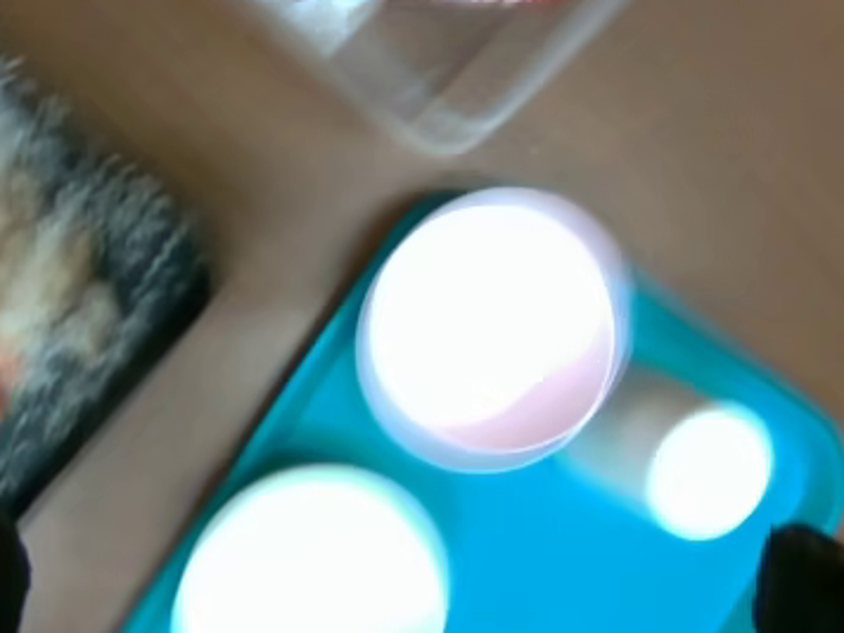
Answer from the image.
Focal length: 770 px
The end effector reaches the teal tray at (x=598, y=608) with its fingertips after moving 4.4 inches right, 10.8 inches down and 9.0 inches forward.
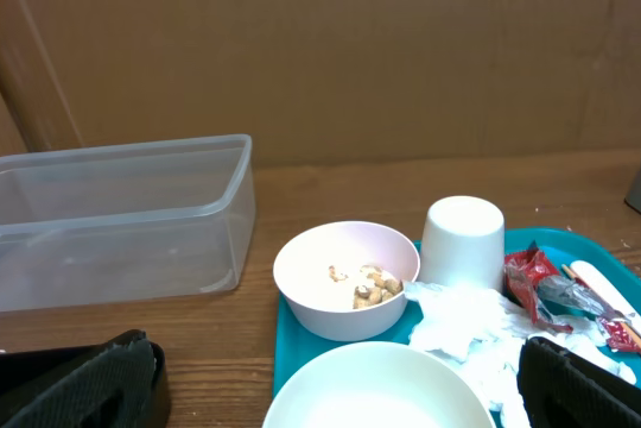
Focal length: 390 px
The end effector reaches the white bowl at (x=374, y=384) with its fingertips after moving 0.9 inches right, 5.1 inches down and 3.9 inches forward.
